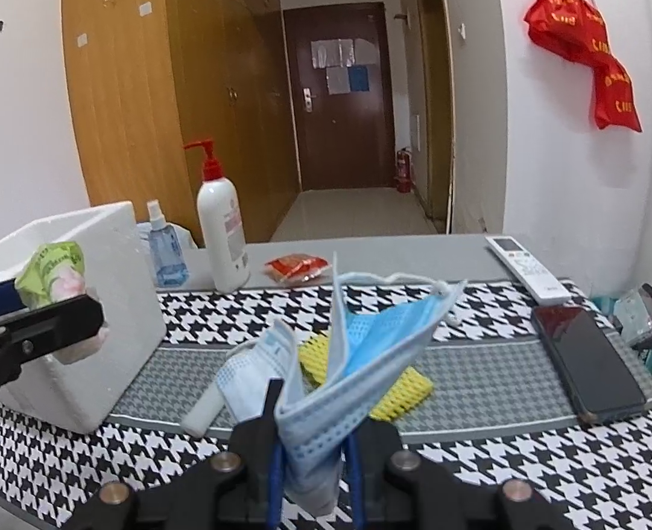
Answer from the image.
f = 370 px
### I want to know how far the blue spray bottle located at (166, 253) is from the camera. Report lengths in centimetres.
49.4cm

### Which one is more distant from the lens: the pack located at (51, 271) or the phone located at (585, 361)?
the phone

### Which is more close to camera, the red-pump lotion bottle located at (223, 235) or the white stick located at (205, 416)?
the white stick

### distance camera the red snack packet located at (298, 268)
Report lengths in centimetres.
46.6cm

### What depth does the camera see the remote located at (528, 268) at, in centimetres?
43.1cm

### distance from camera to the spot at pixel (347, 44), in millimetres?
3283mm

